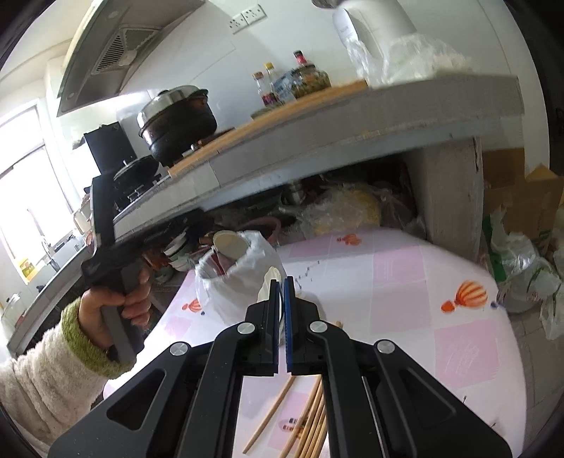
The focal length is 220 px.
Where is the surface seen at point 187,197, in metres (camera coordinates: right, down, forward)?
(-0.208, -0.079, 0.456)

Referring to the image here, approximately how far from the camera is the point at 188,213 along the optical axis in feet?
0.823

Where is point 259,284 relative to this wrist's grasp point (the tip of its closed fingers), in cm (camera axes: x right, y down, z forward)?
(-2.7, 3.0, 14.8)

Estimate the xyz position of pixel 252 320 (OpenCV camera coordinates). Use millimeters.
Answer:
(-12, 39, 90)

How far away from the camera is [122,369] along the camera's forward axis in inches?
6.86

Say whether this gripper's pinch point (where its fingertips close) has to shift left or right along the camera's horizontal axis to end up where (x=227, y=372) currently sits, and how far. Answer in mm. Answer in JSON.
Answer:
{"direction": "left", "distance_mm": 18}

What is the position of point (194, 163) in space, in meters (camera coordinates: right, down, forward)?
(-0.172, -0.140, 0.400)

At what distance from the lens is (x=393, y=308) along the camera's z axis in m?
0.291

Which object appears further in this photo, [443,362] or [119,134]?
[119,134]

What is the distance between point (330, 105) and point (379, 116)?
0.073m

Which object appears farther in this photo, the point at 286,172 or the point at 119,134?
the point at 119,134

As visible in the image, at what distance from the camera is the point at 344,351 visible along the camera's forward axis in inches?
2.57

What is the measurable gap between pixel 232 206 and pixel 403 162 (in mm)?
730

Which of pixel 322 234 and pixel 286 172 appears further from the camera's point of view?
pixel 322 234

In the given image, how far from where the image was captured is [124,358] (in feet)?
0.575

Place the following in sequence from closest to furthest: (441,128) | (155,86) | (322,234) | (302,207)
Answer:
(441,128) → (322,234) → (302,207) → (155,86)

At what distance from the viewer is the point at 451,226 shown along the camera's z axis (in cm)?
34.9

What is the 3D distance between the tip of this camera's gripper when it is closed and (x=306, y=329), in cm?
4.9

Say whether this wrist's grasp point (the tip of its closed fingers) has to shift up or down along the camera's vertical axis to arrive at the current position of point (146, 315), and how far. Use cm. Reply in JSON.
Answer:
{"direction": "down", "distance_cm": 6.6}

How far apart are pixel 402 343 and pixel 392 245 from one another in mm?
224

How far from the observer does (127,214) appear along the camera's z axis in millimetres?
590

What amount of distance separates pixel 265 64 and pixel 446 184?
74.2 centimetres

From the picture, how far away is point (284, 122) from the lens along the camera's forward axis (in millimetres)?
305

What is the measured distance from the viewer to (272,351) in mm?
74

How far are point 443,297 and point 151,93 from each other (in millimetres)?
1485

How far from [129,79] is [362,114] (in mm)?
1460

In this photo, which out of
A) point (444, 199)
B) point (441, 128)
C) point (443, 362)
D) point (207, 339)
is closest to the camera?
point (443, 362)
